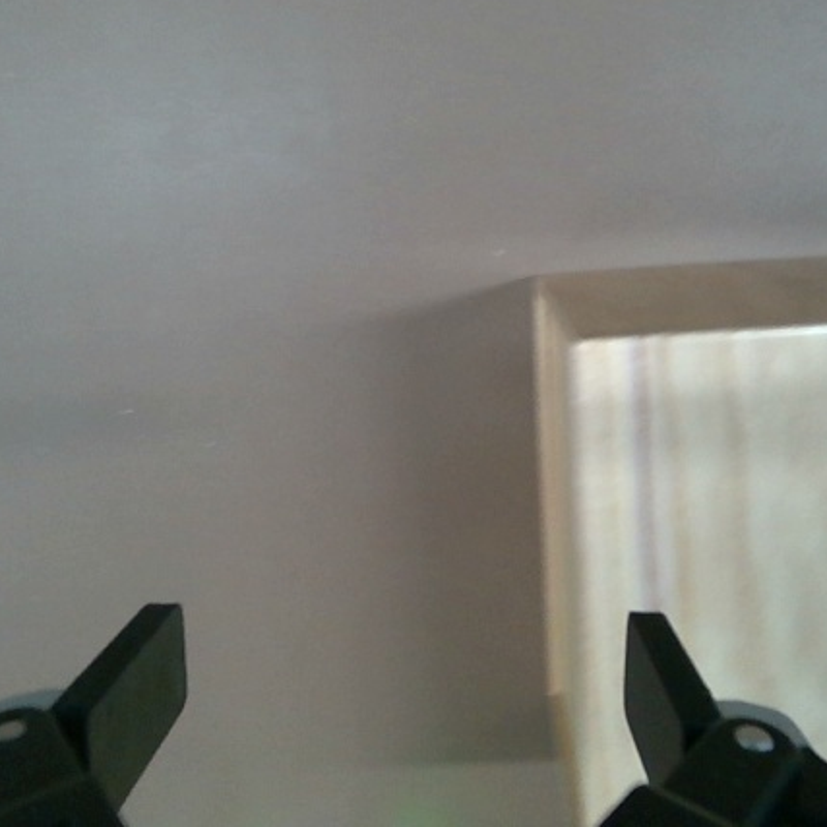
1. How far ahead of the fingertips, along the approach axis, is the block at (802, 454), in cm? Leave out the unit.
17.4
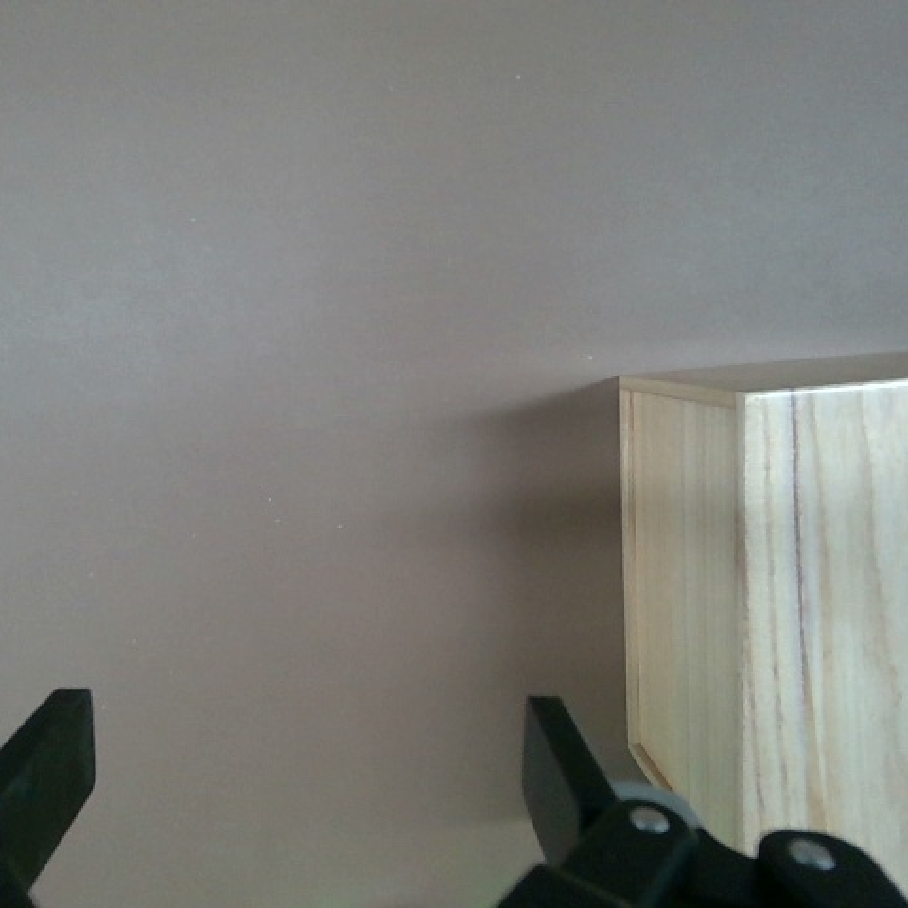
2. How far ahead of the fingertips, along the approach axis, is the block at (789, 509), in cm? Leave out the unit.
26.8
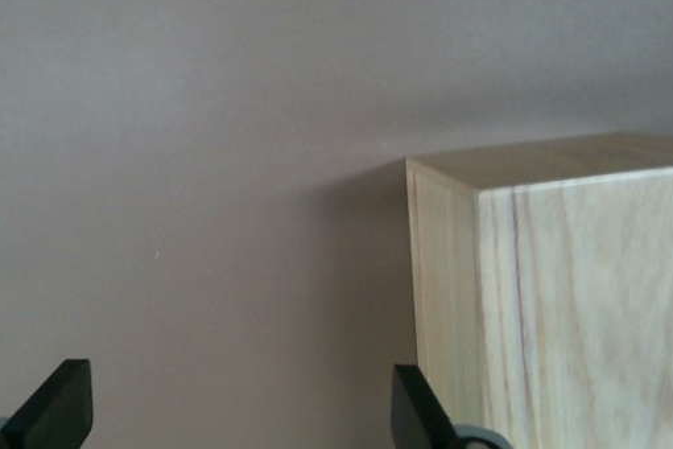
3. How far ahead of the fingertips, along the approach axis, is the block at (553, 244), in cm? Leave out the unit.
24.7
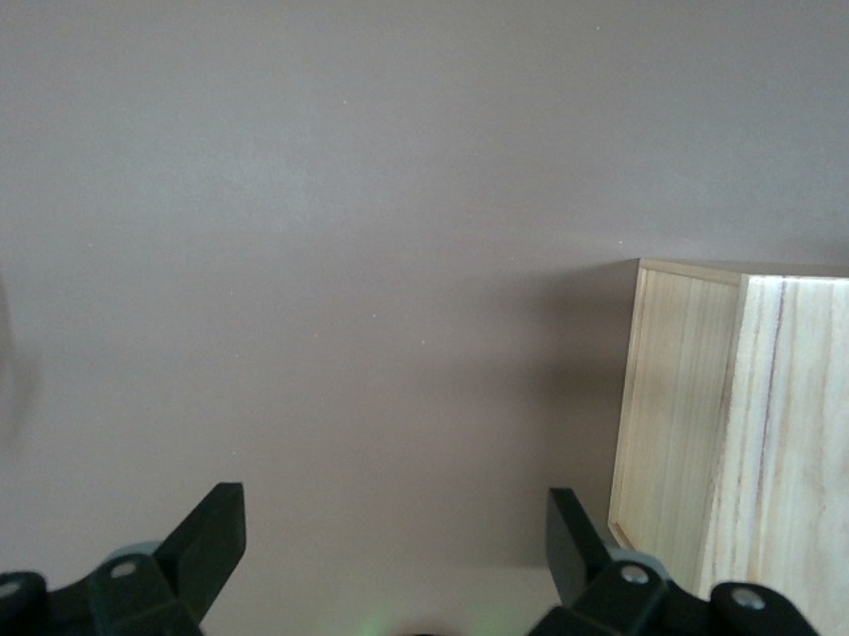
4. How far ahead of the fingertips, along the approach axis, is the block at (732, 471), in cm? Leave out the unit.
25.5
